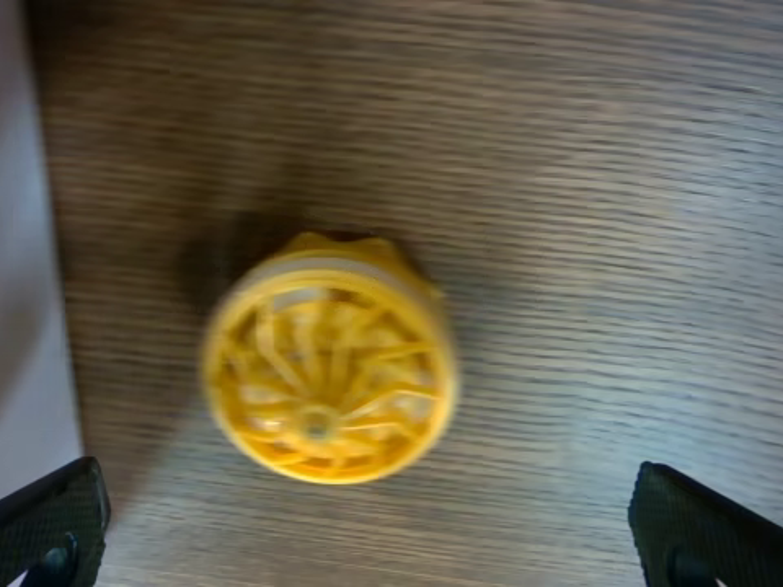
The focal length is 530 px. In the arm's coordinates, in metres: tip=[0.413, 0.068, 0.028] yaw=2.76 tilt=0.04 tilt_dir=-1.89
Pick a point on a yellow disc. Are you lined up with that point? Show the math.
Yellow disc: pixel (330, 364)
Where the gripper would land: (373, 433)
Gap right in the picture ≈ -0.009 m
Gap up in the picture ≈ 0.016 m
Picture right, in the arm's axes = (cos(yaw), sin(yaw)) = (cos(2.76), sin(2.76)) = (-0.928, 0.372)
Picture up, in the arm's axes = (-sin(yaw), cos(yaw)) = (-0.372, -0.928)
Move = gap right * picture right + gap up * picture up = -0.009 * (-0.928, 0.372) + 0.016 * (-0.372, -0.928) = (0.002, -0.018) m
Goal = tip + move = (0.413, 0.068) + (0.002, -0.018) = (0.415, 0.050) m
Distance to move = sqrt(0.002^2 + (-0.018)^2) = 0.018 m
Lined up (within 0.02 m)? 0.018 < 0.02, so yes
